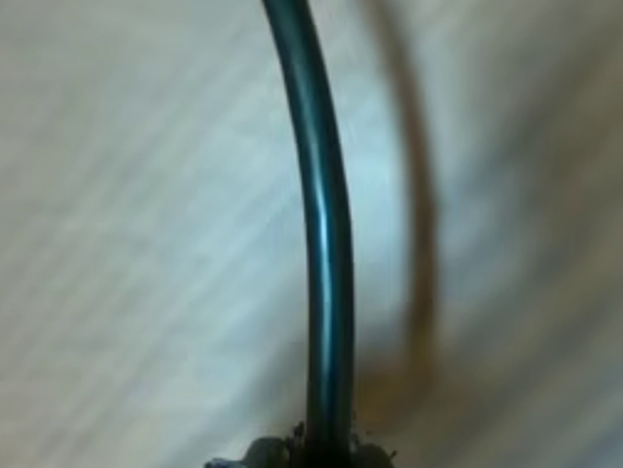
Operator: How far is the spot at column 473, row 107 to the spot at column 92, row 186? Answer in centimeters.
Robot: 6.0cm.
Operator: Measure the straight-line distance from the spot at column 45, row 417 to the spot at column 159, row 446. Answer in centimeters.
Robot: 2.0cm.
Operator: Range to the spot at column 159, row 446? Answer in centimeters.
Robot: 12.9cm.
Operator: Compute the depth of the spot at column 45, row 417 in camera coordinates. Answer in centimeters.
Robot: 13.4cm.
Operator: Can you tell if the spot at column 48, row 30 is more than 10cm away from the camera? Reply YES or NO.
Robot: YES.
